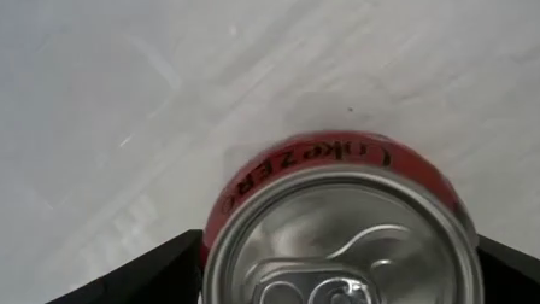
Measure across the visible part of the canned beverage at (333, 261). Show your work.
Physical span ≈ 5.6 cm
Edges: (204, 261), (476, 261)
Apparent span = 476 - 204 = 272 px
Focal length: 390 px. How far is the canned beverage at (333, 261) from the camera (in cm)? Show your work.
Distance = focal length × physical span / apparent span = 390 × 5.6 / 272 = 8.0 cm
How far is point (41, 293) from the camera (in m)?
0.216
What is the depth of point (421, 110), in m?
0.189
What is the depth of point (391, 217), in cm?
7.9
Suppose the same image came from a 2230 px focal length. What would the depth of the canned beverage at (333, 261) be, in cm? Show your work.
Distance = focal length × physical span / apparent span = 2230 × 5.6 / 272 = 45.9 cm
